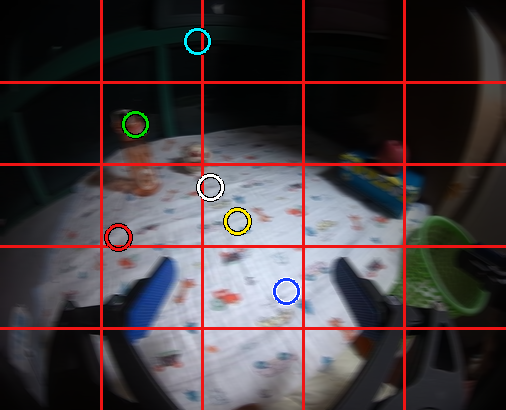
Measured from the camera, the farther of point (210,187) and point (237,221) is point (210,187).
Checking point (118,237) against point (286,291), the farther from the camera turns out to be point (118,237).
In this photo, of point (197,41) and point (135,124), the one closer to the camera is point (135,124).
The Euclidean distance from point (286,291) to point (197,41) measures 754 millimeters.
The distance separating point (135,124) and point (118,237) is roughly 256 millimeters.
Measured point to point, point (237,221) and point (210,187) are 138 millimeters apart.
